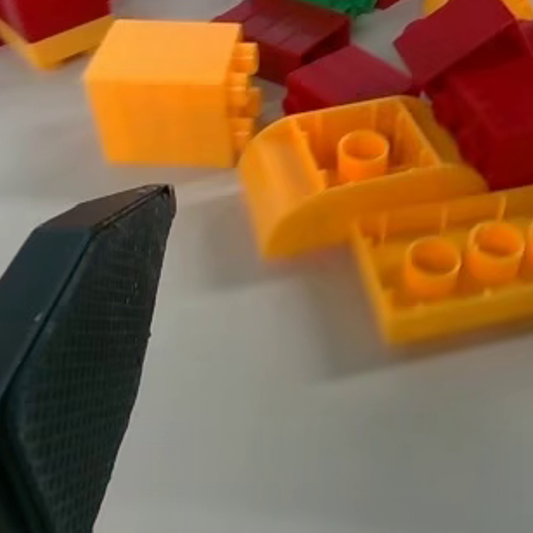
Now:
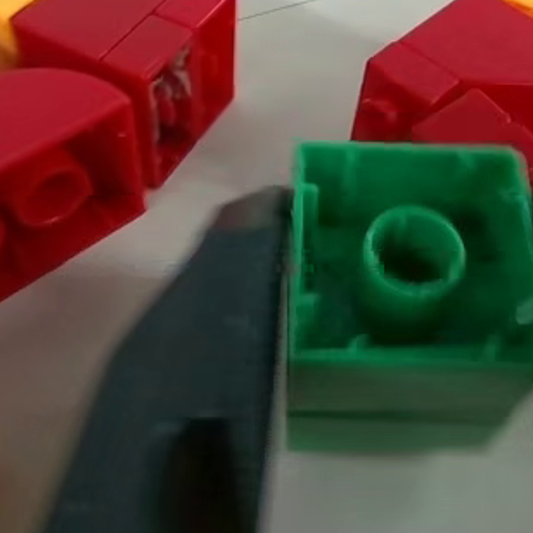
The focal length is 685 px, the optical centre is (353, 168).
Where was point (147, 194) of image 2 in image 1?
out of view
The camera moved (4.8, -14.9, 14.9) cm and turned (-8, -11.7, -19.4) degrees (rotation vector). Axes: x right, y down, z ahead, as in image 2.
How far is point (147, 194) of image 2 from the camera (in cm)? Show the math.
Same point in image 1: out of view, so can't triangulate
Depth ≈ 13.5 cm
